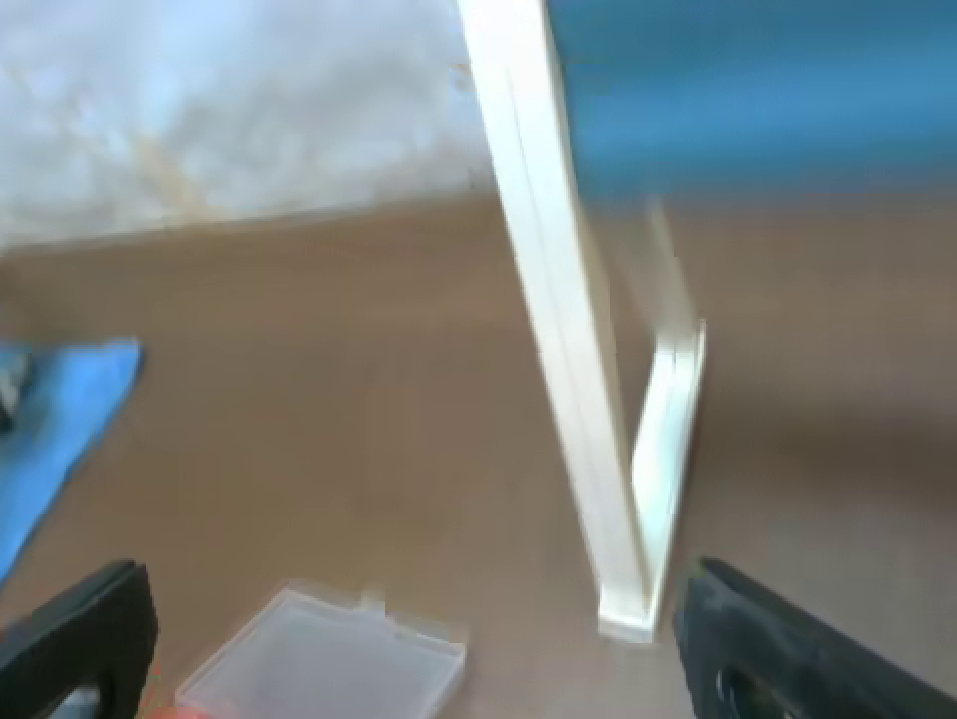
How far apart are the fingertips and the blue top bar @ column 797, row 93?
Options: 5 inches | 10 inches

5 inches

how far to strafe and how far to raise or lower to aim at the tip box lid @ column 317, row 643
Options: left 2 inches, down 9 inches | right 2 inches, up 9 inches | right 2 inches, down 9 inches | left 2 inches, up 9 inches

left 2 inches, down 9 inches

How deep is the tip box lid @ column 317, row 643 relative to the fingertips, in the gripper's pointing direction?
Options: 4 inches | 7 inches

7 inches

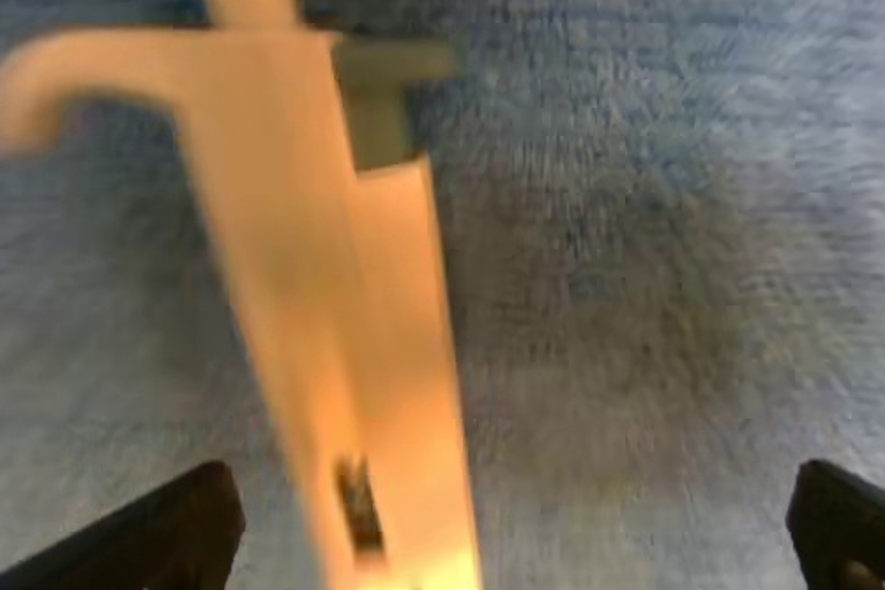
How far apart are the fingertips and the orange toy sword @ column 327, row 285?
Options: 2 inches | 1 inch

2 inches

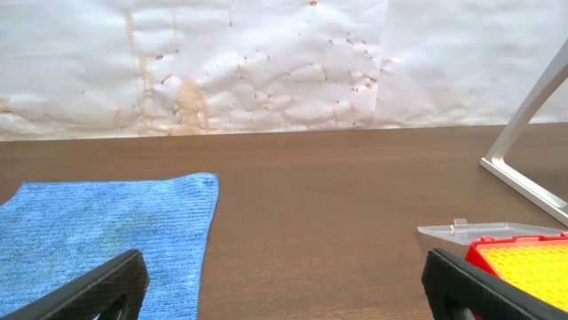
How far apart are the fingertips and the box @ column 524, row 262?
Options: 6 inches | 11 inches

11 inches

